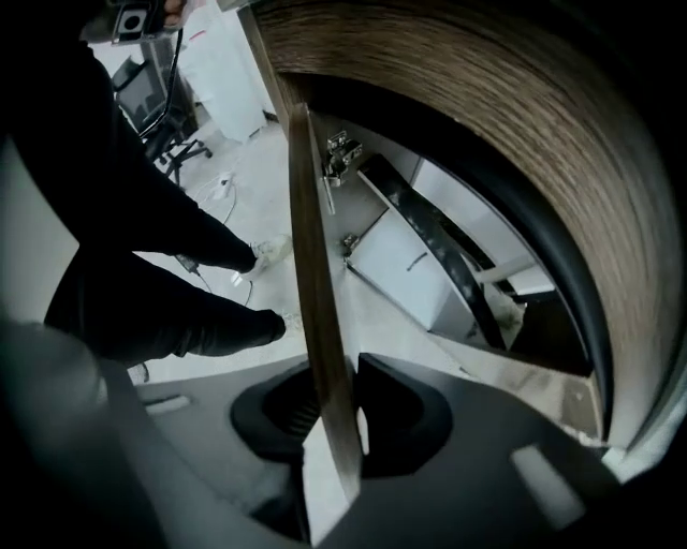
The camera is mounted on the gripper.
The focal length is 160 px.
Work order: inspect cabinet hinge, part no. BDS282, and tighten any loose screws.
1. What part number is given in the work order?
BDS282
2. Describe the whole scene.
A gripper with black fingers is at the edge of a wood-grain cabinet door, with pale objects and a long dark piece visible inside the cabinet. To the left, a person in dark trousers stands on a light floor. Behind them are an office chair, some cables and a large white object.
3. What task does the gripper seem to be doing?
Opening or closing a cabinet door
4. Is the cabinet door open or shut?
Open
5. What is the depth value of the white box located at [413, 269] (cm)?
The white box located at [413, 269] has a depth from the camera of 50.0 cm.
6. Range to the spot at pixel [376, 314] (cm)?
From where the picture was taken, the spot at pixel [376, 314] is about 68.4 cm away.
7. Now determine: the spot at pixel [229, 144] or the spot at pixel [260, 201], which is farther from the camera?
In terms of distance to the camera, between the spot at pixel [229, 144] and the spot at pixel [260, 201] the larger belongs to the spot at pixel [229, 144].
8. In the actual world, the white box located at [413, 269] is how far from the spot at pixel [423, 233] (cm)?
The Euclidean distance from the white box located at [413, 269] to the spot at pixel [423, 233] measures 25.4 cm.
